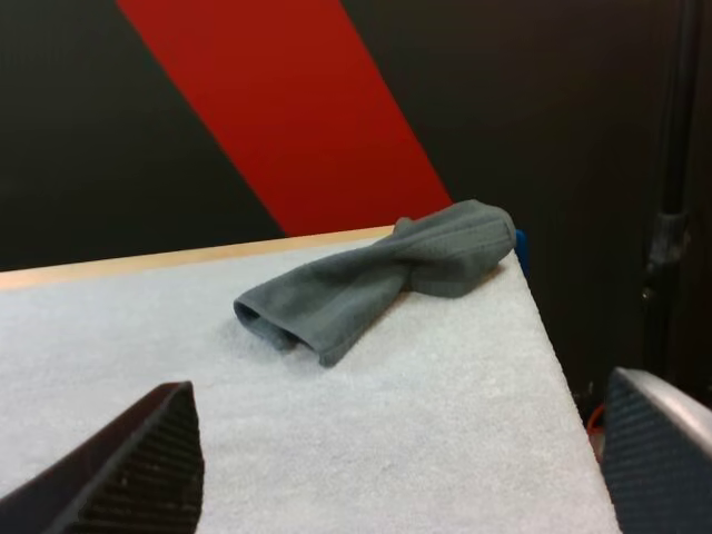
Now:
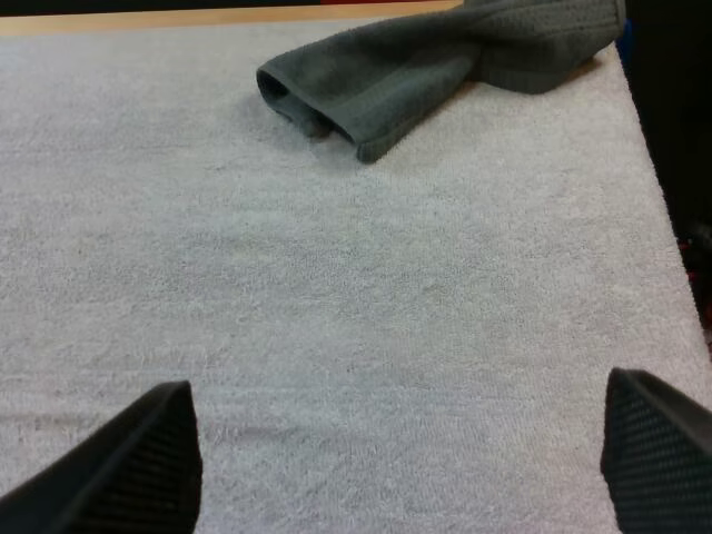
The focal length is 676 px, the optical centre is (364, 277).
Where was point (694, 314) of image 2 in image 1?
[595, 466]
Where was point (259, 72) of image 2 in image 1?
[236, 303]
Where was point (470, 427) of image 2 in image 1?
out of view
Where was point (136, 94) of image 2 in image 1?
[132, 328]
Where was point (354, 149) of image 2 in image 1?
[317, 357]
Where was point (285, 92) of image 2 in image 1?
[257, 316]
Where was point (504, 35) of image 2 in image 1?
[424, 257]
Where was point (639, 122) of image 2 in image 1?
[538, 313]
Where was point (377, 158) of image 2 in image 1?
[336, 362]
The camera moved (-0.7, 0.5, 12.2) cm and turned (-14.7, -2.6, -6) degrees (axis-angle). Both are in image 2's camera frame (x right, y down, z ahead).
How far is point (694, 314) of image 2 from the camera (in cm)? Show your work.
Same point in image 1: (595, 466)
Lens distortion: small
With the camera's turn undone = (595, 466) rotated by (14.7, 2.6, 6) degrees = (608, 313)
Disparity in x = 608 − 694 = -86 px
Pixels from centre = 608 − 364 = 244 px
Depth = (focal length × move right − pixels from centre × move ahead) / disparity = (676 × (-0.7) − 244 × 12.2) / (-86) = (-473.2 − 2976.8) / (-86) = -3450 / (-86) = 40.1 cm
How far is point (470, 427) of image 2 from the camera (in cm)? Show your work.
Same point in image 1: out of view, so can't triangulate
Estimated depth ≈ 36.0 cm
